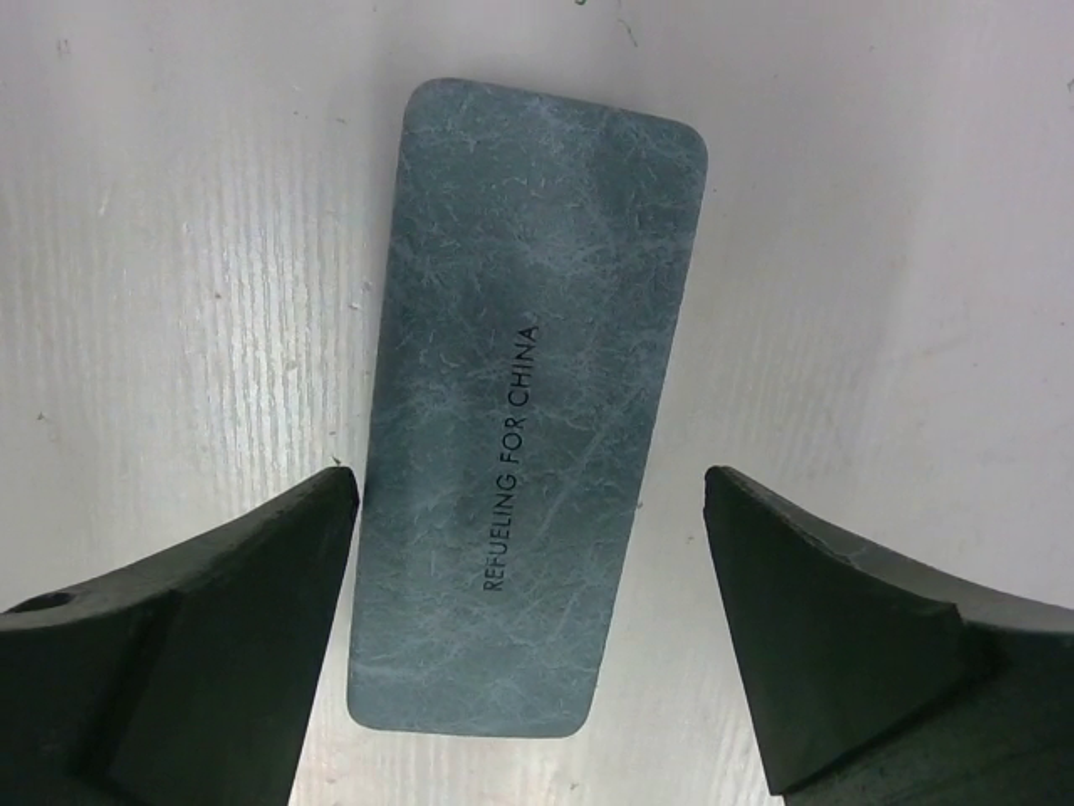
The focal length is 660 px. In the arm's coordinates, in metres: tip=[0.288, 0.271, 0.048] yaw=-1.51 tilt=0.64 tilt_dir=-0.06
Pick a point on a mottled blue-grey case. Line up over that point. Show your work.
Mottled blue-grey case: at (546, 219)
Going straight down, the gripper lands at: (527, 472)
Gap right in the image ≈ 0.004 m
Gap up in the image ≈ 0.057 m
Image right, in the arm's axes = (cos(yaw), sin(yaw)) = (cos(-1.51), sin(-1.51)) = (0.061, -0.998)
Image up, in the arm's axes = (-sin(yaw), cos(yaw)) = (0.998, 0.061)
Move = gap right × image right + gap up × image up = 0.004 × (0.061, -0.998) + 0.057 × (0.998, 0.061) = (0.057, -0.001) m
Goal = tip + move = (0.288, 0.271) + (0.057, -0.001) = (0.345, 0.270) m
Length of the move = √(0.057² + (-0.001)²) = 0.057 m
Lined up before moving (within 0.02 m)? 0.057 ≥ 0.02, so no
